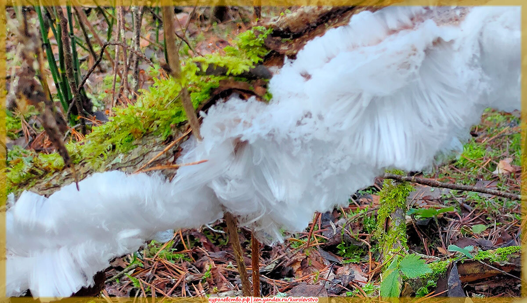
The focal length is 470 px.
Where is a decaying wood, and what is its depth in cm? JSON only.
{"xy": [173, 152], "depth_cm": 26.3}
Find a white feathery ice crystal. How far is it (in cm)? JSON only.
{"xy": [290, 143], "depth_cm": 24.4}
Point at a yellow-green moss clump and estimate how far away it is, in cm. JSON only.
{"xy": [143, 113], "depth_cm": 26.9}
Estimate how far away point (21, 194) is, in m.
0.265
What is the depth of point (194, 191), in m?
0.263
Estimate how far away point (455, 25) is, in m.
0.230
